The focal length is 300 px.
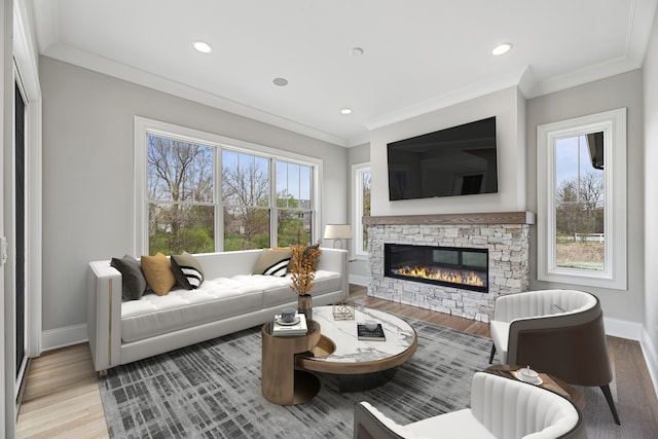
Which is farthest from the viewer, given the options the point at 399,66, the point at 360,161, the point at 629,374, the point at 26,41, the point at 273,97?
the point at 360,161

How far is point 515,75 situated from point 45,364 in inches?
202

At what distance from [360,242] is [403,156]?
1.99m

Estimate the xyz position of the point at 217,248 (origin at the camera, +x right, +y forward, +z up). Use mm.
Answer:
(-1468, 3914, -379)

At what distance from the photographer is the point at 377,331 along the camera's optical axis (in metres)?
2.25

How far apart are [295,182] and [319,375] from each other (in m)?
3.36

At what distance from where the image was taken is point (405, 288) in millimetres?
4238

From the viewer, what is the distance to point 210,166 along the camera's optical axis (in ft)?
12.9

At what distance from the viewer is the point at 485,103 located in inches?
139

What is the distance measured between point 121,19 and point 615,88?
465 centimetres

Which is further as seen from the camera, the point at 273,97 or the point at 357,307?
the point at 273,97

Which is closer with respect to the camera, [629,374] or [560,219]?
[629,374]

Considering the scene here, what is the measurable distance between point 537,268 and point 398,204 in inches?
73.6

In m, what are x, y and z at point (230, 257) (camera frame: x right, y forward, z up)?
(-1.24, 3.74, -0.48)

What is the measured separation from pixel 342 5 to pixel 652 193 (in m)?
2.82

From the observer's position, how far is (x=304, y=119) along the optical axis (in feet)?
15.3

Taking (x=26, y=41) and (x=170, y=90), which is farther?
(x=170, y=90)

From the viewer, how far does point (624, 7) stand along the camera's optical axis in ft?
7.40

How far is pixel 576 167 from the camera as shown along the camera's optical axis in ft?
10.9

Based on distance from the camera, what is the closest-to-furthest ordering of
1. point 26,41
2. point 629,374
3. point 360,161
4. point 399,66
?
point 26,41
point 629,374
point 399,66
point 360,161

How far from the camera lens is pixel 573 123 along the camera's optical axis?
3.27 metres

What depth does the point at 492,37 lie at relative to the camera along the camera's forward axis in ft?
8.59

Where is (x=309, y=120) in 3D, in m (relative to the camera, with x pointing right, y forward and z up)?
(-0.30, 4.71, 1.56)
